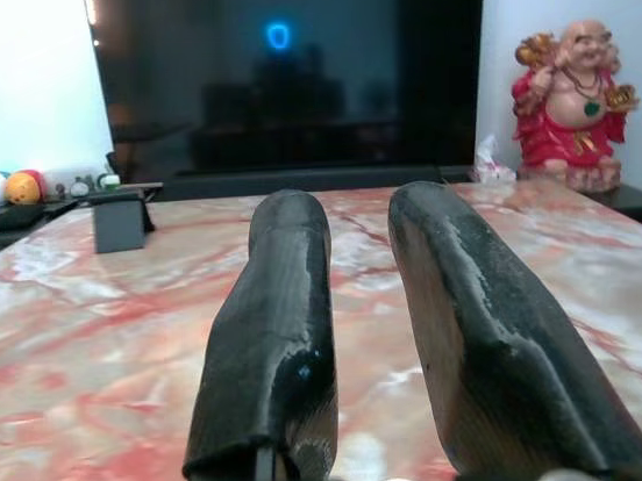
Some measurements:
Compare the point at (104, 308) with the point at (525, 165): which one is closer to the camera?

point at (104, 308)

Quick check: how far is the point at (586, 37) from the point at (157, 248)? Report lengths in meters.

1.218

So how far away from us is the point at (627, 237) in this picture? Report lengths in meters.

0.573

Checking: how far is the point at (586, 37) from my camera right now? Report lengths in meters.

1.229

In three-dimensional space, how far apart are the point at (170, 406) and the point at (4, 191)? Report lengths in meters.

1.465

